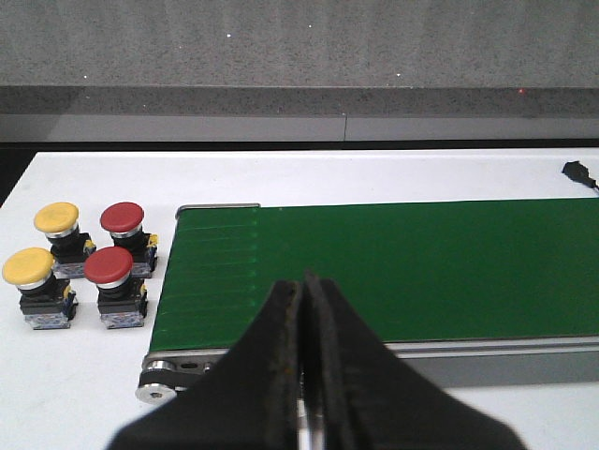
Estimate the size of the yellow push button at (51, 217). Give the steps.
True size: about 3.6 cm
Endpoints: (35, 217), (77, 217)
Apparent size = 77 - 35 = 42 px
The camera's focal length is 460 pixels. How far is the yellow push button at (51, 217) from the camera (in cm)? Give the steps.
Distance = focal length * true size / apparent size = 460 * 3.6 / 42 = 39.4 cm
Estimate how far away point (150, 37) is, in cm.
66.6
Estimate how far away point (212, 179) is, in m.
0.58
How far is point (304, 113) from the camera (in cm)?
59.4
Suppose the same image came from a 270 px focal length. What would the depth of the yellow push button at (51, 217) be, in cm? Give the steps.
Distance = focal length * true size / apparent size = 270 * 3.6 / 42 = 23.1 cm
